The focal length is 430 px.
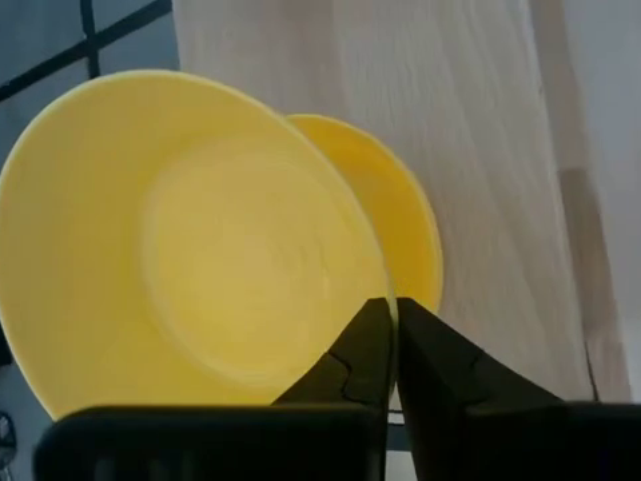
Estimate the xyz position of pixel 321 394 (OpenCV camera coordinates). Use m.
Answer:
(0.000, 0.022, 0.060)

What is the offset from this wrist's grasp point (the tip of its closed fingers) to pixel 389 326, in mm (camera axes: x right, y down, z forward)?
(-5, -3, -21)

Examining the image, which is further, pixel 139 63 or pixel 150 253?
pixel 139 63

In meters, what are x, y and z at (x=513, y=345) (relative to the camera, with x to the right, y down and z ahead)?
(0.082, 0.045, 0.177)

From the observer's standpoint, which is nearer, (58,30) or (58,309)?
(58,309)

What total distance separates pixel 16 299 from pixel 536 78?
201 mm

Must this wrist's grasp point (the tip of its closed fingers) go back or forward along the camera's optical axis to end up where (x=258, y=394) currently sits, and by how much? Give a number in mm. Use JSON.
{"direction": "forward", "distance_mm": 39}

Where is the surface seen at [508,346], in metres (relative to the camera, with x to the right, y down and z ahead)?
(0.080, 0.045, 0.178)

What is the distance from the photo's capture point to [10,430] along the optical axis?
2142 mm

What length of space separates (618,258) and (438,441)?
27.9 cm

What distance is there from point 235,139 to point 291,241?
0.036m

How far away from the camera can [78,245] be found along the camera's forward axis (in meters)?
0.145

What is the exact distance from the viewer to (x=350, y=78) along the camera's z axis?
0.213 m

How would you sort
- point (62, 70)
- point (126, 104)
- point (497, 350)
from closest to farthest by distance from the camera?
point (126, 104), point (497, 350), point (62, 70)

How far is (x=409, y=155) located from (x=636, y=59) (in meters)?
0.200

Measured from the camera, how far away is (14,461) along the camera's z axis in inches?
83.67

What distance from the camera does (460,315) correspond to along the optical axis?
0.617ft

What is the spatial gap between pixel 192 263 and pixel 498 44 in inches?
6.01

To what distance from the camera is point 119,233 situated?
150 millimetres

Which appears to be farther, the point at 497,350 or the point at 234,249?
the point at 497,350

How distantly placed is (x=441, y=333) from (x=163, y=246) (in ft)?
0.350

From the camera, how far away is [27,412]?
2.074 metres

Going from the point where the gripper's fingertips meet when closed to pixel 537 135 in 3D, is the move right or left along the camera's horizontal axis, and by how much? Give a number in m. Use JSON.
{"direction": "right", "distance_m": 0.071}

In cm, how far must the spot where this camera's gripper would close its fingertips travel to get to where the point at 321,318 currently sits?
3.8

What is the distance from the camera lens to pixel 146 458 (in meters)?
0.037

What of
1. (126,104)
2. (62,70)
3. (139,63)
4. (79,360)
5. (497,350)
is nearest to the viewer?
(126,104)

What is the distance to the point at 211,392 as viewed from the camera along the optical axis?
14.9 cm
